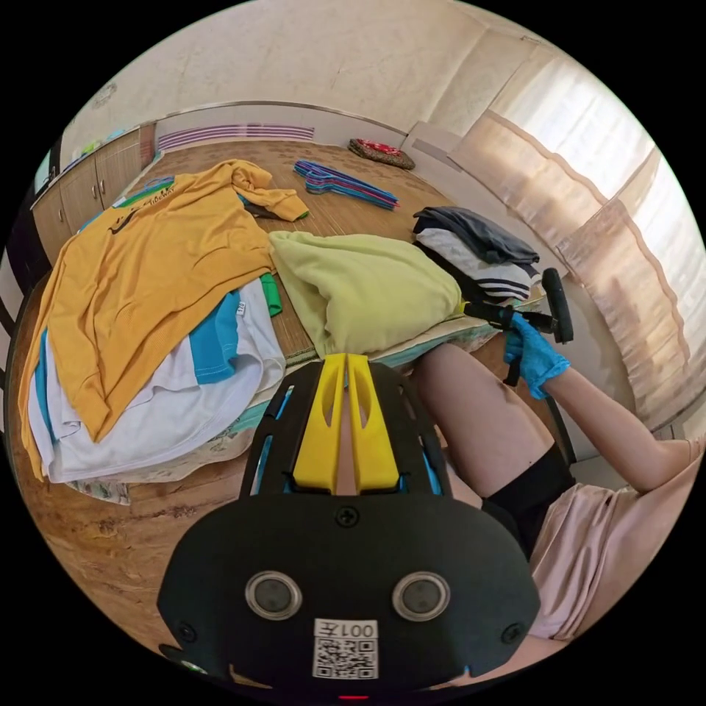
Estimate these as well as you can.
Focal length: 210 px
<question>Quick one: pixel (398, 402) or pixel (396, 230), which is farther out from the camera? Return JSON.</question>
<answer>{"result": "pixel (396, 230)"}</answer>
<question>Work out how far pixel (213, 229) is from pixel (398, 402). In cm, please. No need to be exact. Return JSON.</question>
<answer>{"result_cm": 38}</answer>
<question>Depth to pixel (213, 229), please. In cm, please. No need to be exact. Return JSON.</question>
<answer>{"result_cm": 25}</answer>
